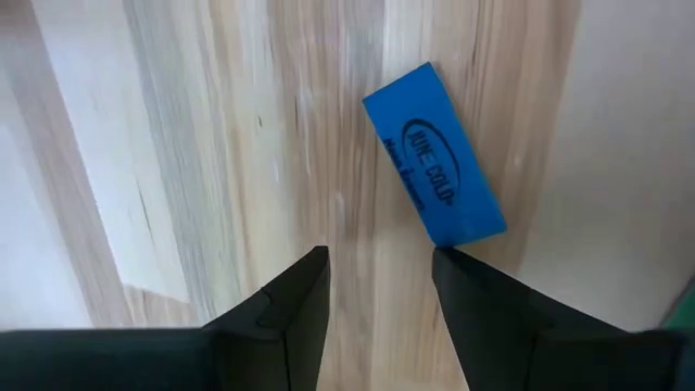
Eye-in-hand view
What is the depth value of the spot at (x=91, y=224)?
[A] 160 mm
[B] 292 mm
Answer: [A] 160 mm
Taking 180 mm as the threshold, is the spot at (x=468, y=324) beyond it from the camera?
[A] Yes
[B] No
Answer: [B] No
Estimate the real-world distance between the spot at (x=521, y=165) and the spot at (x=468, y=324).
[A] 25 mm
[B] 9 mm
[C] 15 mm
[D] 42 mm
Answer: [D] 42 mm
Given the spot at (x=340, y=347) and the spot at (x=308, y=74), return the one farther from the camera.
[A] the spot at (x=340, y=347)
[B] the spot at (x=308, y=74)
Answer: [A] the spot at (x=340, y=347)
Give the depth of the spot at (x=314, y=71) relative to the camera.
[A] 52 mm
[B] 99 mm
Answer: [B] 99 mm
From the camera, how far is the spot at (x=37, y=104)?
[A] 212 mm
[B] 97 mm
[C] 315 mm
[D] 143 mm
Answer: [D] 143 mm
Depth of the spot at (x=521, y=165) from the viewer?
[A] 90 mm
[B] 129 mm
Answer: [A] 90 mm
